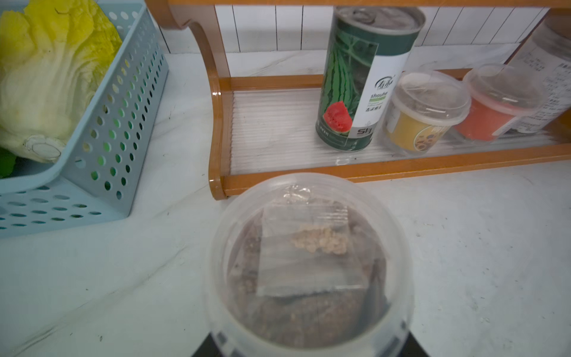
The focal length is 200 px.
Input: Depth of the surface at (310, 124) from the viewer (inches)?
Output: approx. 10.9 in
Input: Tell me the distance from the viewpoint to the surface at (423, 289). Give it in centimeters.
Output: approx. 17.6 cm
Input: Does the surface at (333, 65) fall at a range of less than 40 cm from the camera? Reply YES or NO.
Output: YES
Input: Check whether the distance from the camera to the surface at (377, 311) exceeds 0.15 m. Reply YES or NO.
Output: NO
